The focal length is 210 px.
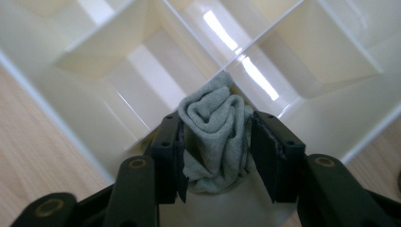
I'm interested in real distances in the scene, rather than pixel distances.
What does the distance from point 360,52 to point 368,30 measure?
6.5 centimetres

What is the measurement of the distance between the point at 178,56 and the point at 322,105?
10.6cm

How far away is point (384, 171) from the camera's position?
0.513ft

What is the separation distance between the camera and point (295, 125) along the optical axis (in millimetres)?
145

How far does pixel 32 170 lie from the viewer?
14.8cm

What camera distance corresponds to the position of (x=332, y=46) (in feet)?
0.405

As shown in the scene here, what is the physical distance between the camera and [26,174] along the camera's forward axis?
14.8 centimetres

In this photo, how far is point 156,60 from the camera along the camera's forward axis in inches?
5.87

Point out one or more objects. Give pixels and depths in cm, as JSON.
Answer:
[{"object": "white plastic divided organiser box", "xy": [95, 66], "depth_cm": 13.0}]

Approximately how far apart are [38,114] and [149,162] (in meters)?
0.132

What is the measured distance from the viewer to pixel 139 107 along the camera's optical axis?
0.487 feet

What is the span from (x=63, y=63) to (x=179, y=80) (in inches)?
2.78

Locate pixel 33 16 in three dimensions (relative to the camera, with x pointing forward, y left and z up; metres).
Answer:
(0.132, 0.108, 0.063)

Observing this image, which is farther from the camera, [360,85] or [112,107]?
[112,107]

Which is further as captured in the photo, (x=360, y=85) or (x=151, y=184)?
(x=360, y=85)

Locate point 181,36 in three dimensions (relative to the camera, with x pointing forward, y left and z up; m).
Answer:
(0.135, 0.013, 0.051)

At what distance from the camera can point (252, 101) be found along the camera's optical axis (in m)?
0.151

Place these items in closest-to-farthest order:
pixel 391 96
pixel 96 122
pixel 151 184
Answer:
pixel 151 184 < pixel 391 96 < pixel 96 122
